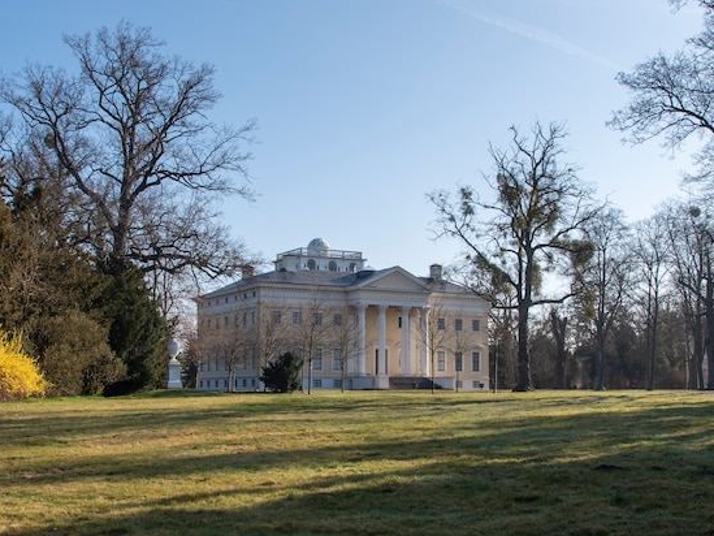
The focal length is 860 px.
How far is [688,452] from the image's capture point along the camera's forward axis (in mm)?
10901

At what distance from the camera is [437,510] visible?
7.95 metres

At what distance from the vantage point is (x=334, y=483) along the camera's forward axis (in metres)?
9.29

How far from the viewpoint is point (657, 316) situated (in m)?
59.3

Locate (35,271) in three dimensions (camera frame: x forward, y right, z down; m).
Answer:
(28.26, -10.48, 0.13)

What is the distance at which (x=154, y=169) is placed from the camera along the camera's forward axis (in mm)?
37960

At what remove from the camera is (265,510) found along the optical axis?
7.88 metres

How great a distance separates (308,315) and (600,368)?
67.4 feet

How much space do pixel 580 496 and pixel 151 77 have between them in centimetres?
3315

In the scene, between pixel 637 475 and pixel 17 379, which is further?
pixel 17 379

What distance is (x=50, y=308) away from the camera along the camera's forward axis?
28.4 m

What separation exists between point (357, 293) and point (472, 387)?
44.8ft

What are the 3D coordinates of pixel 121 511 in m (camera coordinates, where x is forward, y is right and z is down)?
(7.80, -2.15, 2.23)

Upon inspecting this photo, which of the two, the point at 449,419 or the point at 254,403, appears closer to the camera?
the point at 449,419

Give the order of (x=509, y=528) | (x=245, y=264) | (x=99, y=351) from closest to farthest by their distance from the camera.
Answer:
(x=509, y=528) < (x=99, y=351) < (x=245, y=264)

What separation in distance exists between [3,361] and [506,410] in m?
13.4

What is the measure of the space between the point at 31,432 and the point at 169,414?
4.55 meters

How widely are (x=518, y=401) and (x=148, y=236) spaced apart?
19.5 meters

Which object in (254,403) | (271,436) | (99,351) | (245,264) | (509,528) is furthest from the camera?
(245,264)

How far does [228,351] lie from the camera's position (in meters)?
50.7

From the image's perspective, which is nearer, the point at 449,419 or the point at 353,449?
the point at 353,449

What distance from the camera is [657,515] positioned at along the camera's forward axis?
7.42 m

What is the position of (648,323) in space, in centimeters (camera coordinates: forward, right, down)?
(6566, 2221, 425)
